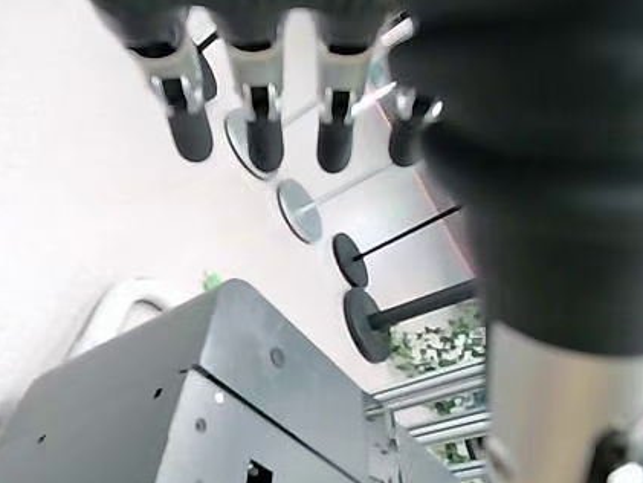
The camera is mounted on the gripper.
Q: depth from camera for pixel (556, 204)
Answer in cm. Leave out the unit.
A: 5.5
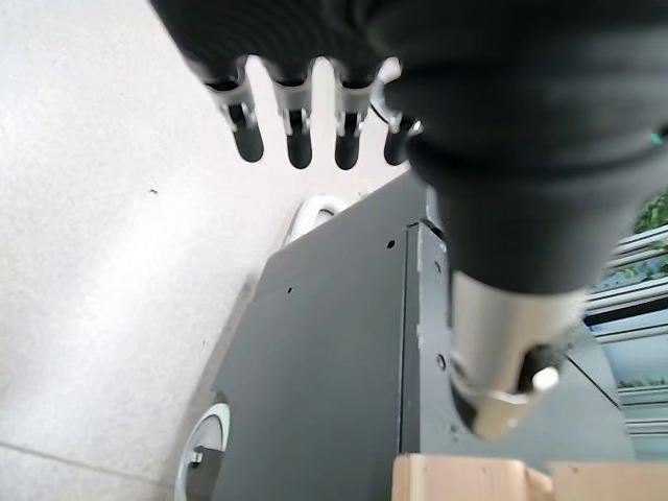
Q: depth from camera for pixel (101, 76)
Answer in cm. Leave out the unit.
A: 59.8
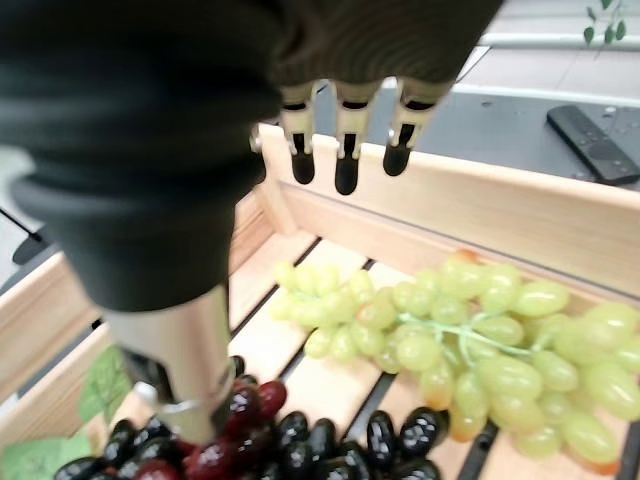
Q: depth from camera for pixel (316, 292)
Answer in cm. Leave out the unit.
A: 29.1
